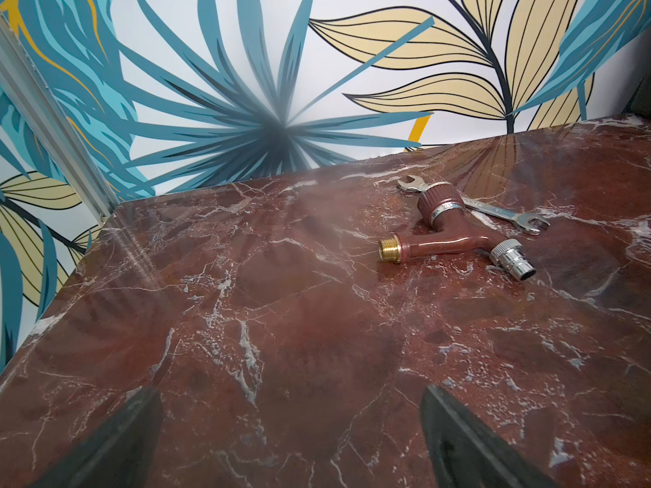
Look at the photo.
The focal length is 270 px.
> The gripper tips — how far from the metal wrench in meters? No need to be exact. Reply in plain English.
My estimate: 0.30 metres.
